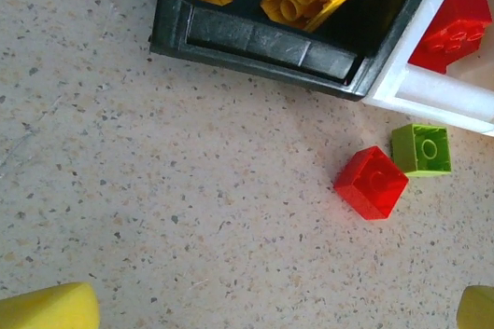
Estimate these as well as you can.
In a 1x2 grid whose cells are indexed by increasing x, which cell contains the red lego at pixel (373,182), column 0 or column 1?
=> column 1
On which side of the green lego at pixel (422,149), right or left as the camera sees it, should a brace go so it doesn't tip when the gripper pulls it sideways?
=> left
